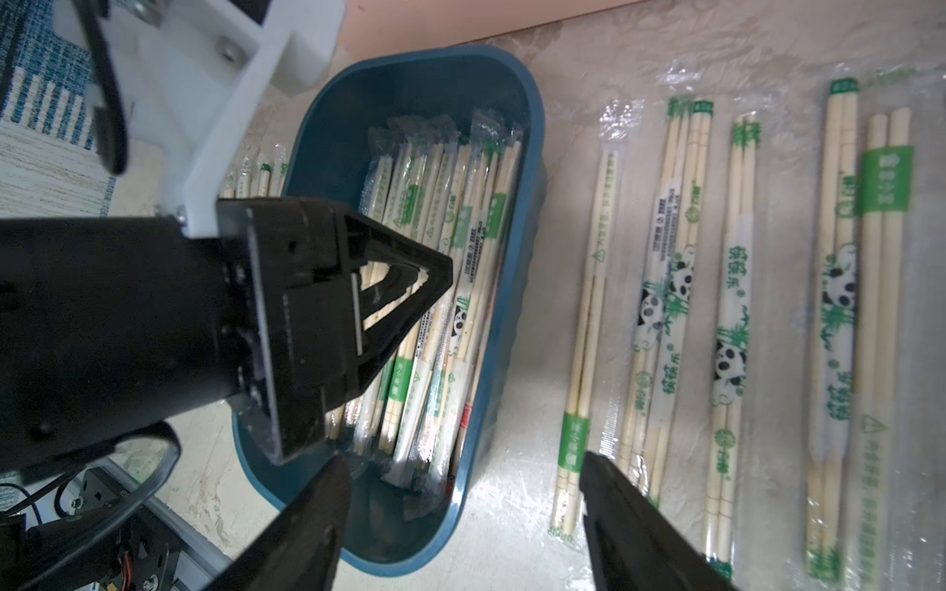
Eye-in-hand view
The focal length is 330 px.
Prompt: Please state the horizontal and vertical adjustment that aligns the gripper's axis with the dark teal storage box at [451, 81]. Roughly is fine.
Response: left 1 cm / up 10 cm

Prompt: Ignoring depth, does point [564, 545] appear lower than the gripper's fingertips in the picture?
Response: yes

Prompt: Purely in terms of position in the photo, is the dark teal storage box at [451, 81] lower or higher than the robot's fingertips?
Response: higher

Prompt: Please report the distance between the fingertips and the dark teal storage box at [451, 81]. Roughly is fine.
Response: 19 cm

